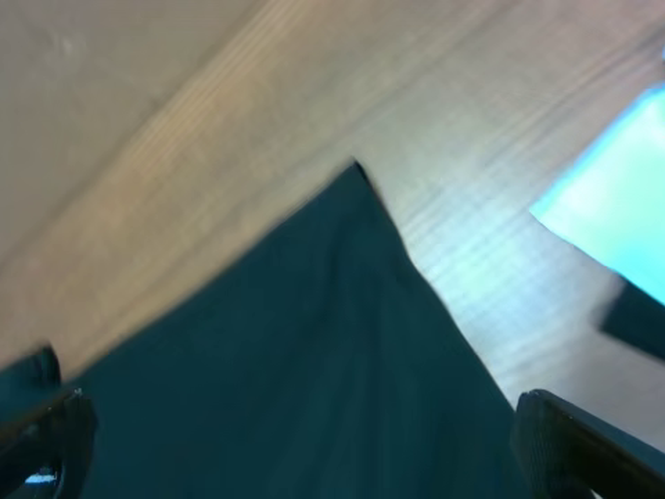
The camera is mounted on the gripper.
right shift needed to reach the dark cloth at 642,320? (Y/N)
Y
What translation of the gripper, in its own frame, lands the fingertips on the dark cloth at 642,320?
right by 201 mm, then down by 79 mm, then forward by 153 mm
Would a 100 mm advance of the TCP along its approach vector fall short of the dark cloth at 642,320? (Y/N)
Y
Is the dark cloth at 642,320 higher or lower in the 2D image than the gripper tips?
higher
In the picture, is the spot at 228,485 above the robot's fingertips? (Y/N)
N
